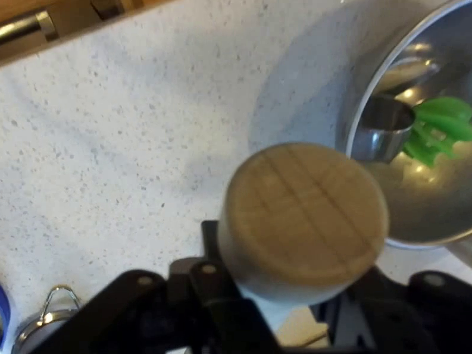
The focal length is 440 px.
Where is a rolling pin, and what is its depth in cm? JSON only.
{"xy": [305, 218], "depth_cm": 11.1}
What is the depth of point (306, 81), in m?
0.354
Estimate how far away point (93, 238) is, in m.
0.375
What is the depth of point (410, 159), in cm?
40.5
